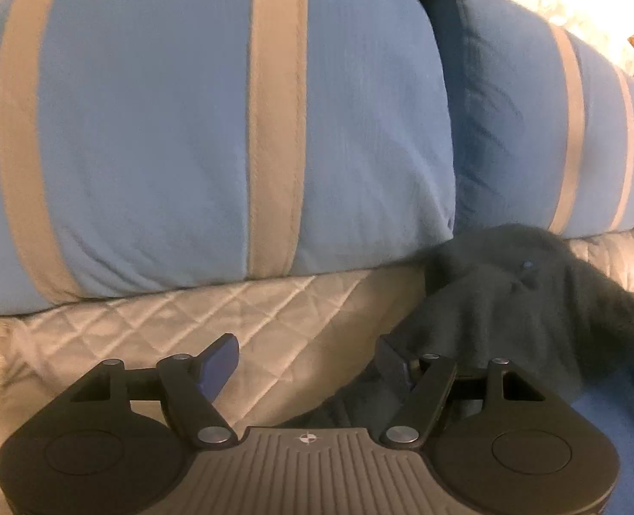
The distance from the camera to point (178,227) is 0.224 meters.
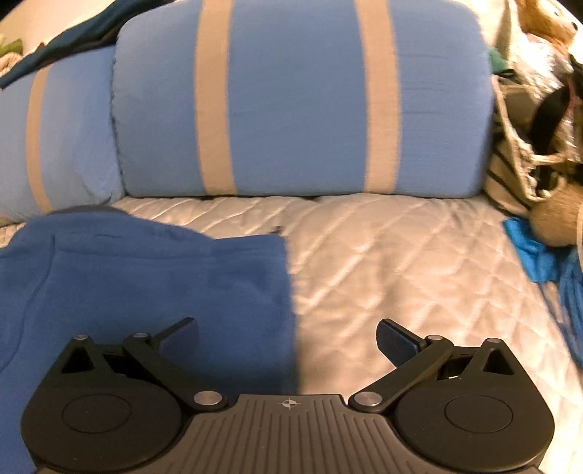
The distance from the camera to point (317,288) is 0.251 meters.
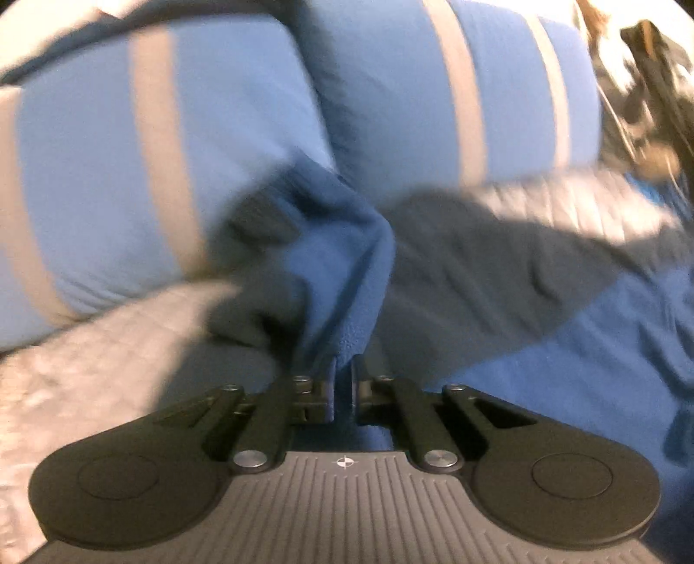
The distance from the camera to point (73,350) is 0.281 meters.
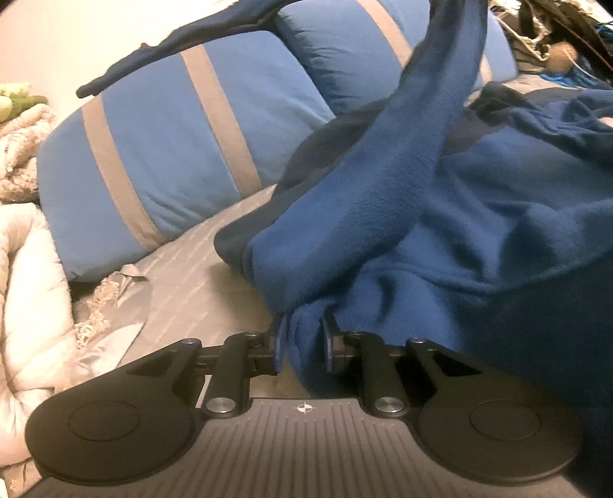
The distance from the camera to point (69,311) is 0.311 meters.
